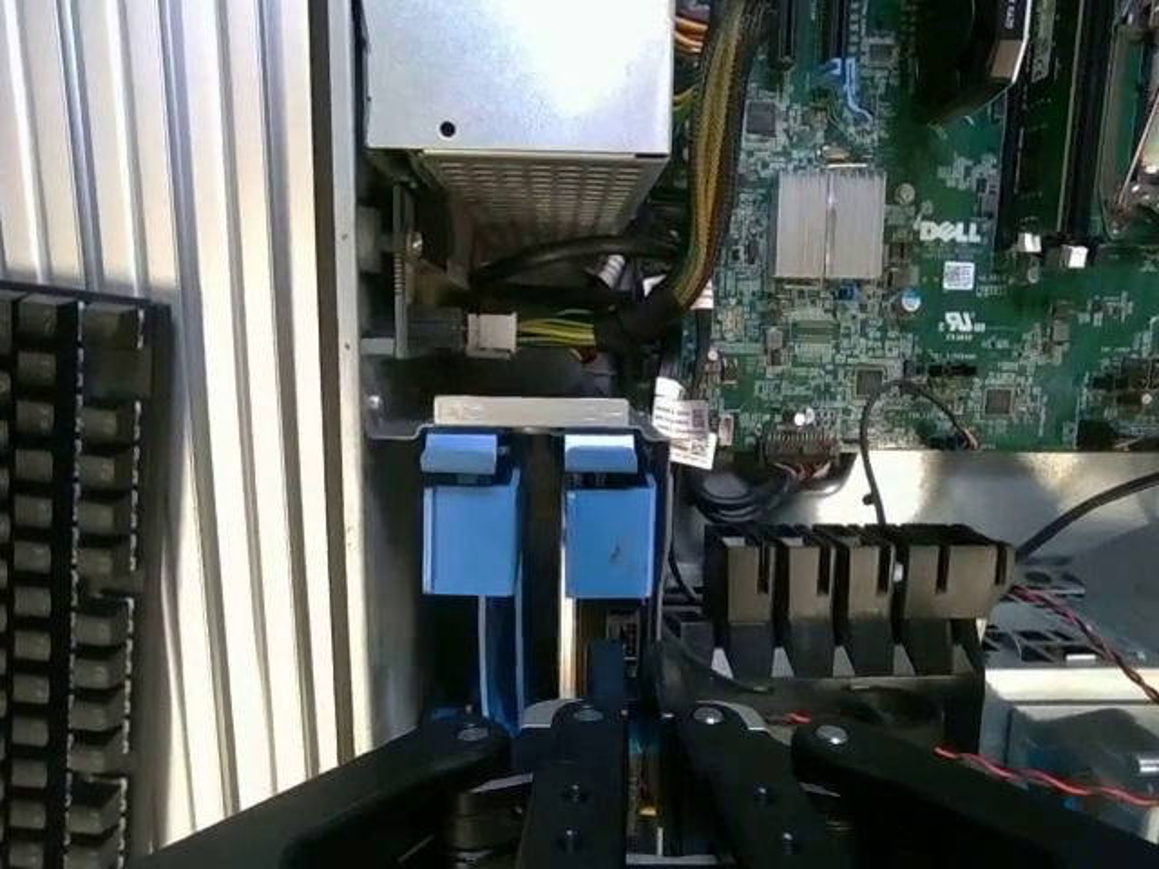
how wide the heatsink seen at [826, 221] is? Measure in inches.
1.8 inches
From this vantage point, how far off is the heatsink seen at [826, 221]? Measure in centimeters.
28.6 centimeters
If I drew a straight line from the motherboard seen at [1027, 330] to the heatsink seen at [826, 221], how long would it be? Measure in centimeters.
10.3 centimeters
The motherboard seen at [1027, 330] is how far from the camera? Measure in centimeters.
30.3 centimeters
